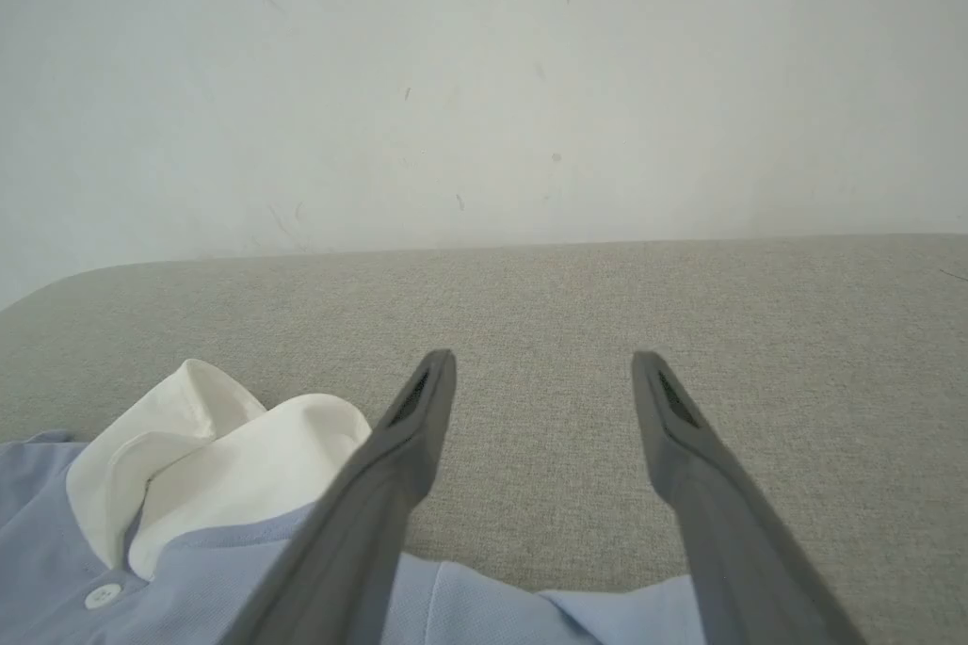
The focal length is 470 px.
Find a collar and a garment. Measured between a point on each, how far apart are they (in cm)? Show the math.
Collar: pixel (202, 459), depth ≈ 22.7 cm
Garment: pixel (119, 535), depth ≈ 21.0 cm
Gap across the image ≈ 4.4 cm
Depth gap = 22.7 − 21.0 = 1.7 cm
Straight-line distance = √(gap across the image² + depth gap²) = √(4.4² + 1.7²) = 4.7 cm
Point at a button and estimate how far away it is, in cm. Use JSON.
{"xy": [106, 591], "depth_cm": 19.1}
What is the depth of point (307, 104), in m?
0.526
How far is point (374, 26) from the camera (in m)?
0.464
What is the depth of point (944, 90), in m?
0.423
